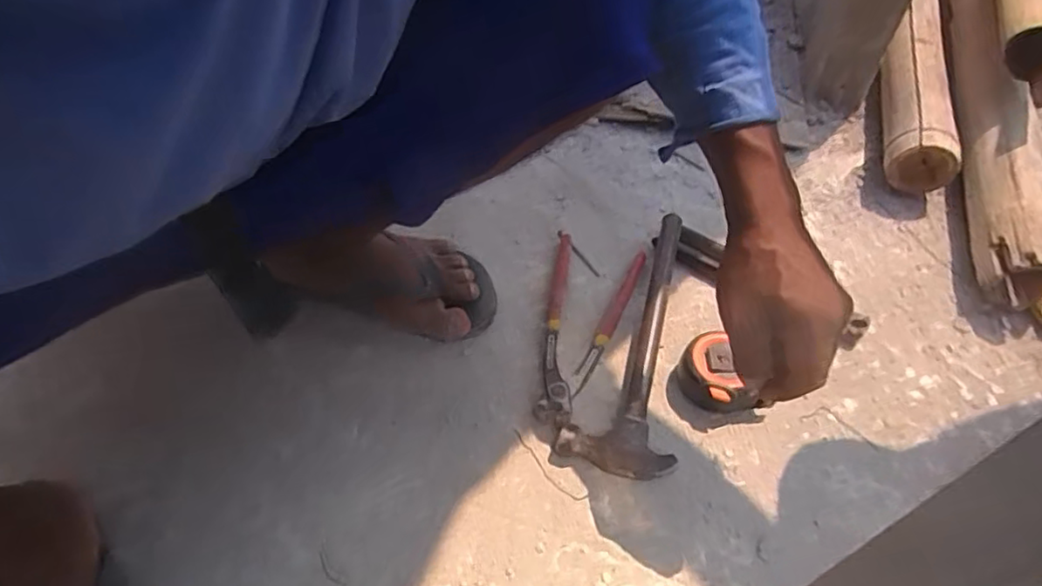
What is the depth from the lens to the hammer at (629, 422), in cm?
59.5
